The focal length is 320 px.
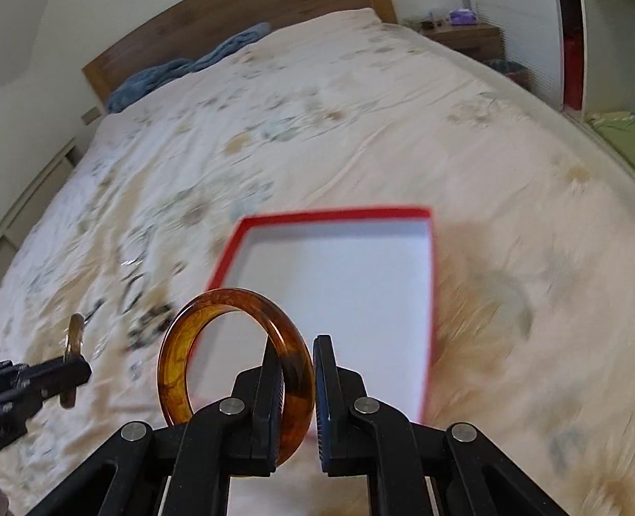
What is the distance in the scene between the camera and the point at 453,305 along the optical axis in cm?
24.8

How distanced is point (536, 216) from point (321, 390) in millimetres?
286

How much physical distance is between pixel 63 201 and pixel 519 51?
7.137 ft

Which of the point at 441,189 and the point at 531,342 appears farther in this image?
the point at 441,189

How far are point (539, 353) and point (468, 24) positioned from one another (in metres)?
1.772

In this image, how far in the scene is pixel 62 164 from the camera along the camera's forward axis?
162.4cm

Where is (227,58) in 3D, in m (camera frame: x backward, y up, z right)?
(-1.166, 0.889, -0.385)

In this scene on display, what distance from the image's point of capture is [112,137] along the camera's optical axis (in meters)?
1.191

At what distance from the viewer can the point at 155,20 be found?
4.095 feet

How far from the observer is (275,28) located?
1381 mm

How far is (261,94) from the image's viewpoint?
78.5cm

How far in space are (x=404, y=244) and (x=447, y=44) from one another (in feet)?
4.887

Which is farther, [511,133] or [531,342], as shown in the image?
[511,133]

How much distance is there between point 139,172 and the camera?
646 mm

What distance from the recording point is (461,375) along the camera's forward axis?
0.689 feet

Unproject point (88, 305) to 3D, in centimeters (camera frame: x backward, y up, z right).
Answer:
(-42.4, -7.9, -38.0)

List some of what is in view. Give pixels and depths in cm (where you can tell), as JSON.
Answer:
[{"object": "amber bangle", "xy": [234, 297]}, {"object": "wooden headboard", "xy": [240, 10], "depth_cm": 128.9}, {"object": "nightstand", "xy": [461, 33], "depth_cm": 117.0}, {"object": "dark bangle", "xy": [75, 329]}, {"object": "red box", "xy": [337, 216], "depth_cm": 31.9}]

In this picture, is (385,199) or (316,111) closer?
(385,199)
